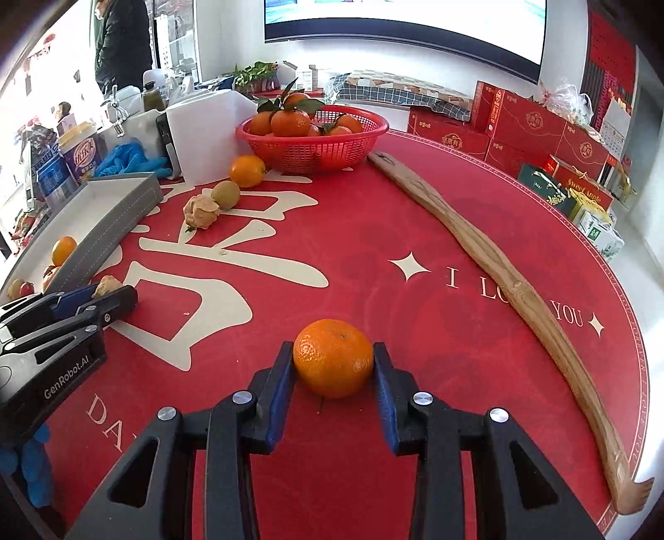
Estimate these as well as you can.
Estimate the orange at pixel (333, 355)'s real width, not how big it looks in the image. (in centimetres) 3.5 centimetres
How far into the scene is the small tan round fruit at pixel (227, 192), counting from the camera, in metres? 0.194 metres
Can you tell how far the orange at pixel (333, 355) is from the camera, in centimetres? 10.0 centimetres
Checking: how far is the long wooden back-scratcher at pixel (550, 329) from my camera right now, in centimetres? 12.7 centimetres
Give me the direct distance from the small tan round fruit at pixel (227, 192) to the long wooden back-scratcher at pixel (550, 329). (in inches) 10.6 inches
